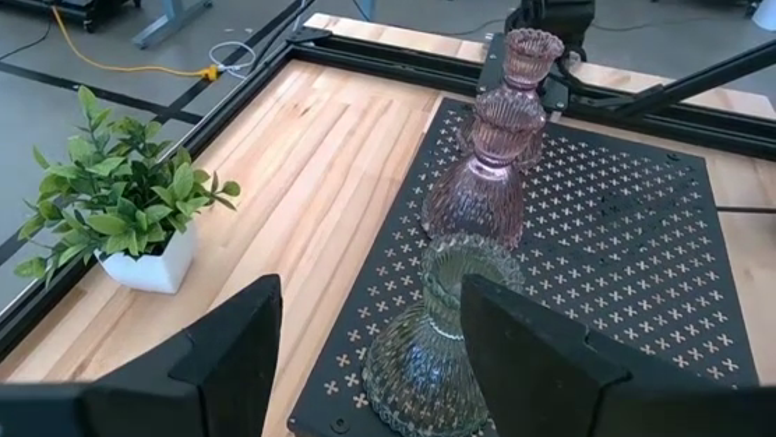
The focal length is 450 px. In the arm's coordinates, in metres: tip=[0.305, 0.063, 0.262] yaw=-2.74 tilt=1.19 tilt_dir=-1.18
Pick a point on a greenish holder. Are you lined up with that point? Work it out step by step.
Greenish holder: pixel (433, 348)
Going straight down, the gripper lands: below the picture
Gap right in the picture ≈ 0.038 m
Gap up in the picture ≈ 0.045 m
Picture right, in the arm's axes = (cos(yaw), sin(yaw)) = (cos(-2.74), sin(-2.74)) = (-0.920, -0.391)
Picture up, in the arm's axes = (-sin(yaw), cos(yaw)) = (0.391, -0.920)
Move = gap right × picture right + gap up × picture up = 0.038 × (-0.920, -0.391) + 0.045 × (0.391, -0.920) = (-0.017, -0.056) m
New position = tip + move = (0.305, 0.063) + (-0.017, -0.056) = (0.288, 0.007) m
Distance to move = √((-0.017)² + (-0.056)²) = 0.059 m
Lined up (within 0.02 m)? 0.059 ≥ 0.02, so no
